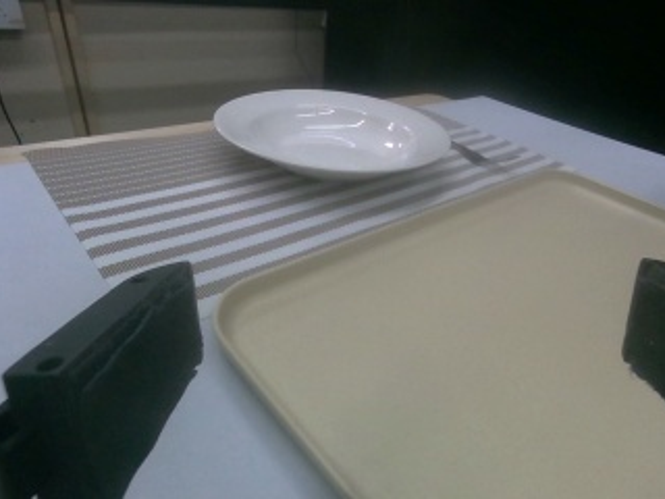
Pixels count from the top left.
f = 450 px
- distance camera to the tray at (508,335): 24 cm
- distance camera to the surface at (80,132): 142 cm
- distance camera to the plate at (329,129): 47 cm
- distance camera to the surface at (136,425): 7 cm
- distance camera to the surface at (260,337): 23 cm
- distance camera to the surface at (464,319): 25 cm
